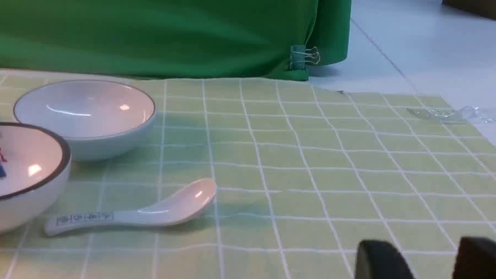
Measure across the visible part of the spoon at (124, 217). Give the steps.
Real size ≈ 12.2 cm
Opposite edges: (50, 236), (214, 195)
Size in pixels = sqrt((214 - 50)^2 + (236 - 195)^2) = 169 px
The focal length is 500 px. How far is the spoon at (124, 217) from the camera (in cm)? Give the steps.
Distance from the camera = focal length * real size / size in pixels = 500 * 12.2 / 169 = 36.1 cm
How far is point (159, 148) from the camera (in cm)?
48.3
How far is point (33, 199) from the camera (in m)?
0.32
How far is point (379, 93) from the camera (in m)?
0.64
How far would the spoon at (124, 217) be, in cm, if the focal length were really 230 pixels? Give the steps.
Distance from the camera = focal length * real size / size in pixels = 230 * 12.2 / 169 = 16.6 cm
